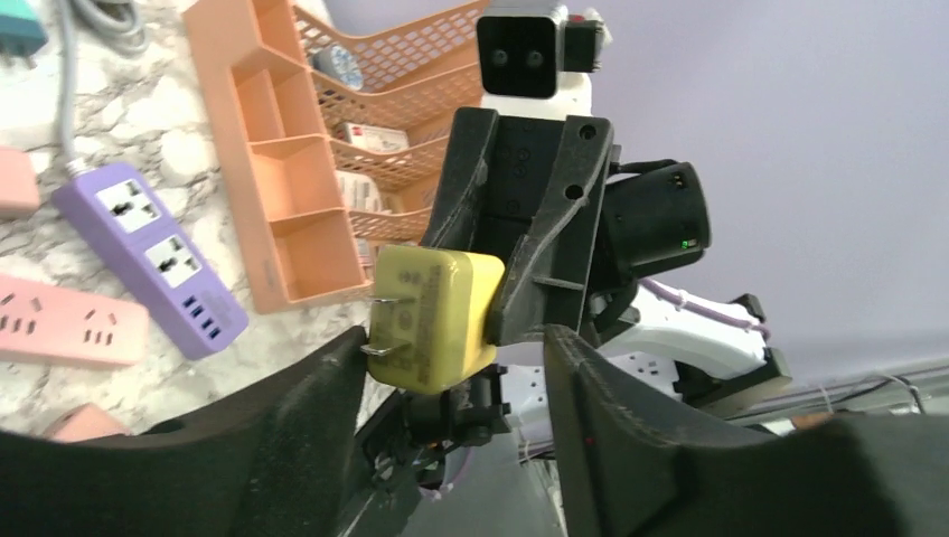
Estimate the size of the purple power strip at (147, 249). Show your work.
Actual span ≈ 15.6 cm
Opposite edges: (85, 175), (228, 344)
Span in pixels = √((228 − 85)² + (344 − 175)²) = 221 px
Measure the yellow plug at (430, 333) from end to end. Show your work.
Actual span ≈ 4.1 cm
Opposite edges: (424, 392), (441, 249)
Span in pixels = √((441 − 424)² + (392 − 249)²) = 144 px
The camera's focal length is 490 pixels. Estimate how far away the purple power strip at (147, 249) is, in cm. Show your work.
Distance = focal length × actual span ÷ span in pixels = 490 × 15.6 ÷ 221 = 34.6 cm
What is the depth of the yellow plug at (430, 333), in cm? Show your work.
Distance = focal length × actual span ÷ span in pixels = 490 × 4.1 ÷ 144 = 14.0 cm
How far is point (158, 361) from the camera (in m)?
0.37
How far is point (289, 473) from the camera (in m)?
0.08
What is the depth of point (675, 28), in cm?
67.8
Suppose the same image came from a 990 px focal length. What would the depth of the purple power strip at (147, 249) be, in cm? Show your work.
Distance = focal length × actual span ÷ span in pixels = 990 × 15.6 ÷ 221 = 69.9 cm
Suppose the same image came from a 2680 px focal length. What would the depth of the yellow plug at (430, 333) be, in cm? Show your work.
Distance = focal length × actual span ÷ span in pixels = 2680 × 4.1 ÷ 144 = 76.3 cm
